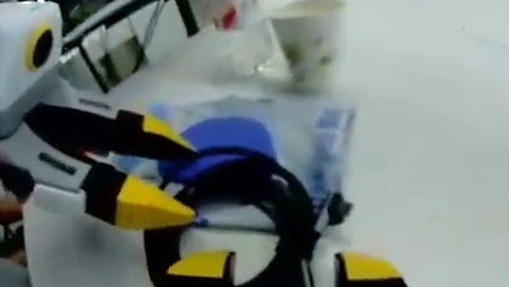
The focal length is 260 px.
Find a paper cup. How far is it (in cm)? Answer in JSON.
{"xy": [308, 26], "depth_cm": 20.4}
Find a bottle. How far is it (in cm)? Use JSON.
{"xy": [231, 5], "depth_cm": 25.1}
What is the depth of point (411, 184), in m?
0.16
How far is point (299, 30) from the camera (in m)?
0.21
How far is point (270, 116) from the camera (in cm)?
22.4
